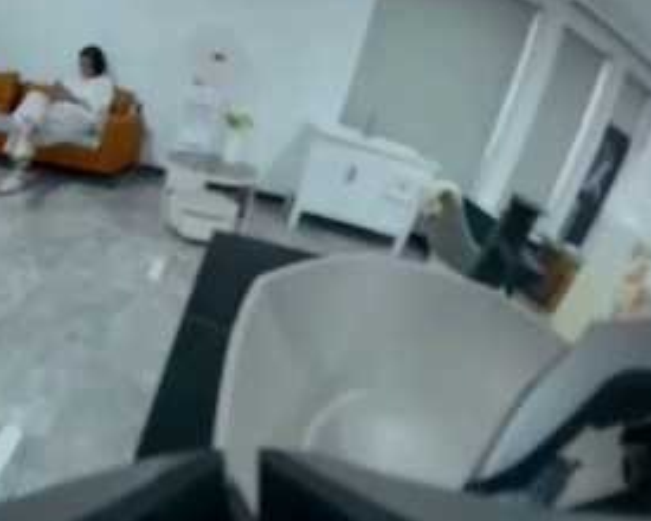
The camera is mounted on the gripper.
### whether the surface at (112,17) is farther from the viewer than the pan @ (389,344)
yes

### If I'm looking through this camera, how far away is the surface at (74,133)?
1.97 meters

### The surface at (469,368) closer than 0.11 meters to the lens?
no

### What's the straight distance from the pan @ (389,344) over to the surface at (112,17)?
3.15 meters

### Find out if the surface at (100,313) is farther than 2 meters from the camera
no

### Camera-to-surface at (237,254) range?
0.45 meters

